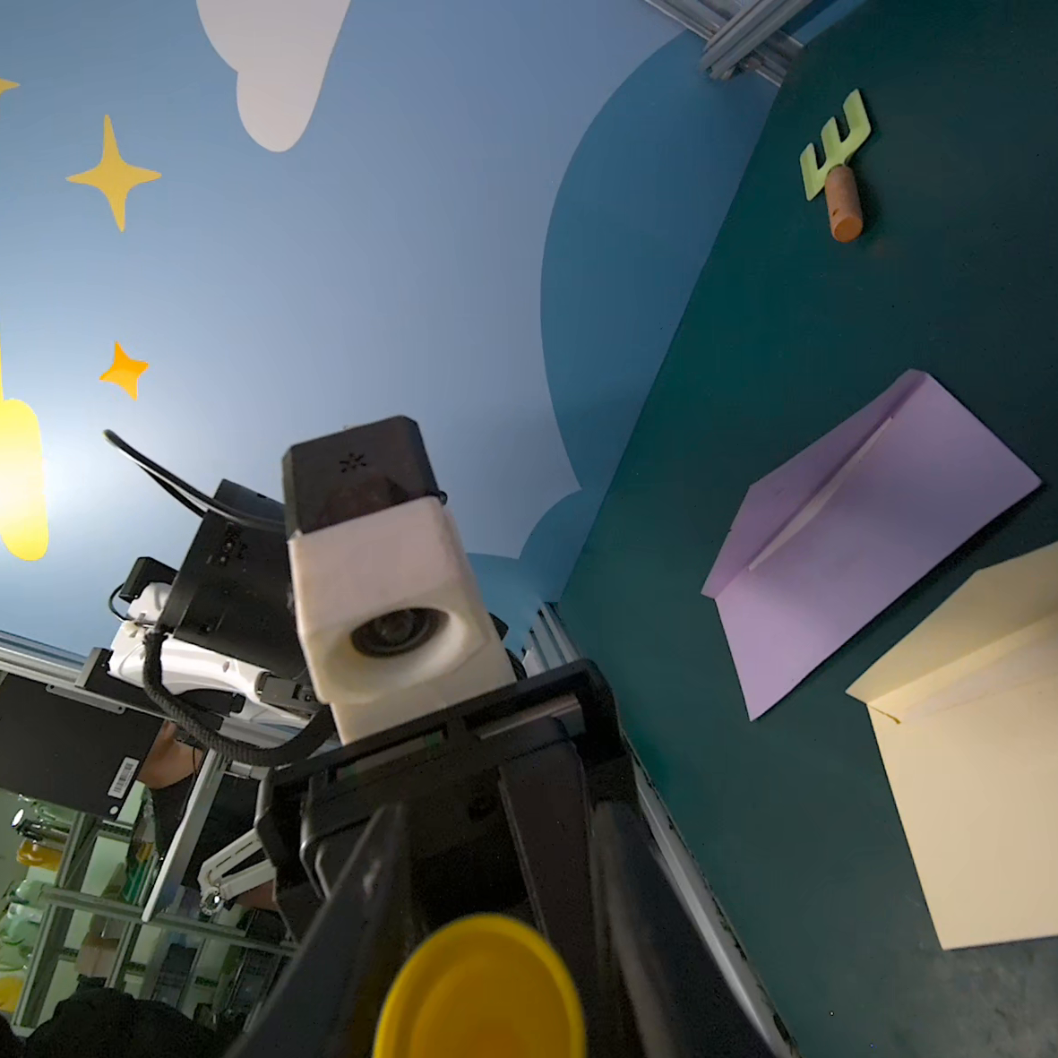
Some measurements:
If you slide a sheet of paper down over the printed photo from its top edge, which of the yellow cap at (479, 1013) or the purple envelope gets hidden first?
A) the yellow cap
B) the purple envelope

B

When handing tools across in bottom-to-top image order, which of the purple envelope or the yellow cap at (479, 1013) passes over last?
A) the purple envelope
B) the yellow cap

A

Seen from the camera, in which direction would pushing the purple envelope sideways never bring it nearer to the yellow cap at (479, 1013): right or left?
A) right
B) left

A

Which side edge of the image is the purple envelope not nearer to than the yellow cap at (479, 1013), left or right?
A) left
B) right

A

